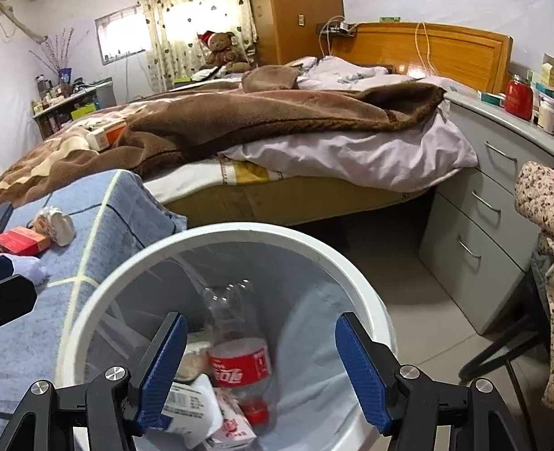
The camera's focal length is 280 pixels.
(1) How far is the surface at [185, 74] to the spot @ [193, 409] (cm)? Number only.
Solution: 275.7
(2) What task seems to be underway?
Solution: The gripper seems to be putting trash into a lined bin in a bedroom.
(3) Estimate the camera's range to the spot @ [193, 409]. [cm] Number only.
Solution: 18.8
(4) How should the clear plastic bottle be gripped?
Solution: Gently, around its middle, without crushing it.
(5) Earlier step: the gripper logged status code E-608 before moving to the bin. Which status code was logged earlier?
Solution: The gripper logged status code E-608.
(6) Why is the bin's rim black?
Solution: The bin's rim isn't black; it is white.
